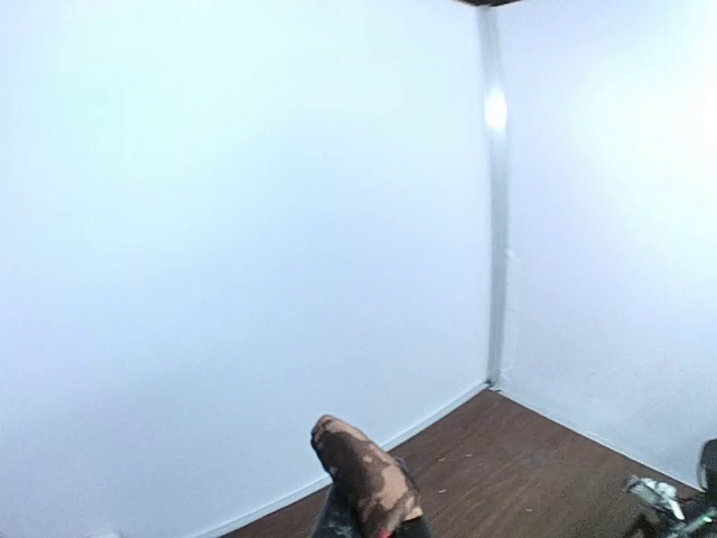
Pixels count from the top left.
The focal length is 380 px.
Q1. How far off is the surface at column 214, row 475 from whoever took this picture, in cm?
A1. Maybe 56.9 centimetres.

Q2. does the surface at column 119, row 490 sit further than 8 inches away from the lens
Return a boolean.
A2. True

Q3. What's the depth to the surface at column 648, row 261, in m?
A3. 0.581 metres.

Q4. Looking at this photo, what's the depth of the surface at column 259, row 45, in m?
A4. Maybe 0.464 metres.

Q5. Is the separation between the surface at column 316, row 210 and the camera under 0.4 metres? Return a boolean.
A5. False

